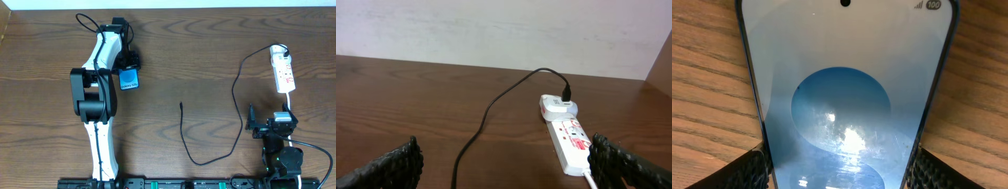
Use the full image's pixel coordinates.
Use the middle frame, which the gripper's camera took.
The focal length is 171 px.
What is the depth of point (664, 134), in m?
0.38
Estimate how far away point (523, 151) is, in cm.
31.4
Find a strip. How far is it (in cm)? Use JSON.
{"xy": [570, 143], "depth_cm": 30.4}
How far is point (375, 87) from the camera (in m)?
0.46
